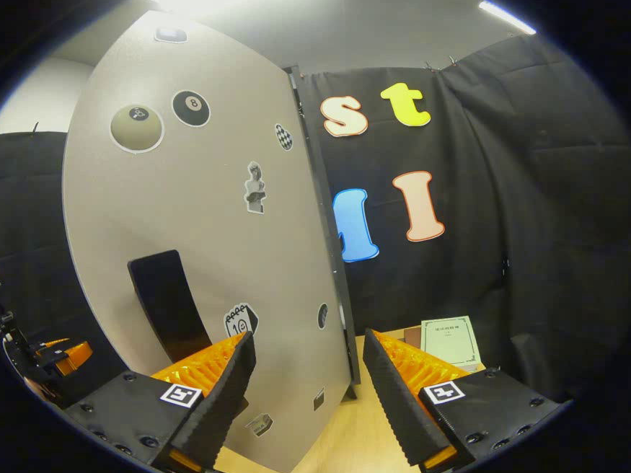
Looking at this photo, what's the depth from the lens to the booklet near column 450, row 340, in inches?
20.6

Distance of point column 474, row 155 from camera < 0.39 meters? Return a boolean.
false

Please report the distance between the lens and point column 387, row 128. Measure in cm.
84.8

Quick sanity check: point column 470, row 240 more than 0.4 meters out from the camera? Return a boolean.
true

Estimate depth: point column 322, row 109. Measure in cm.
82.4

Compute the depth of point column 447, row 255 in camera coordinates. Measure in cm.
85.6

